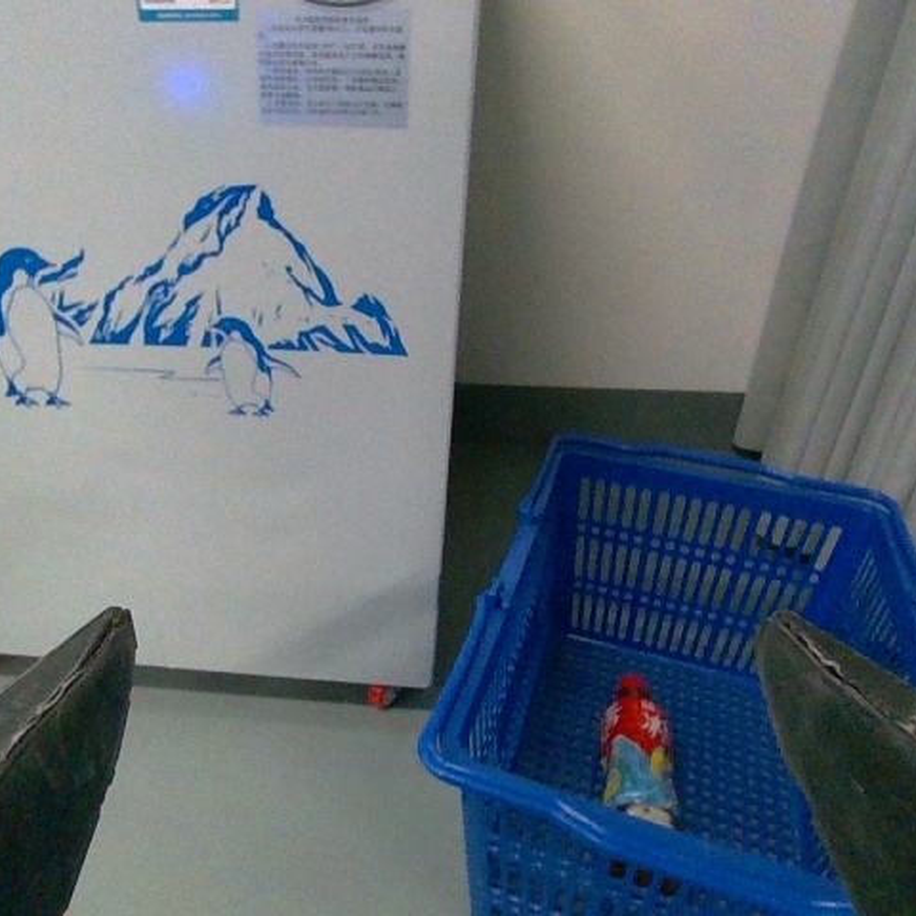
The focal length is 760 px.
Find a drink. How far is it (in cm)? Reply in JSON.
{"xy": [640, 750], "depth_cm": 65.5}
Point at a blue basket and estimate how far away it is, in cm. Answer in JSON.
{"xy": [665, 554], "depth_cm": 77.2}
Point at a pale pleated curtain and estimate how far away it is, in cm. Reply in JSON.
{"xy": [894, 287], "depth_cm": 78.8}
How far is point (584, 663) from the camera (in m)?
0.81
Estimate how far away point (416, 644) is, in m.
0.75
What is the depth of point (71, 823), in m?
0.08
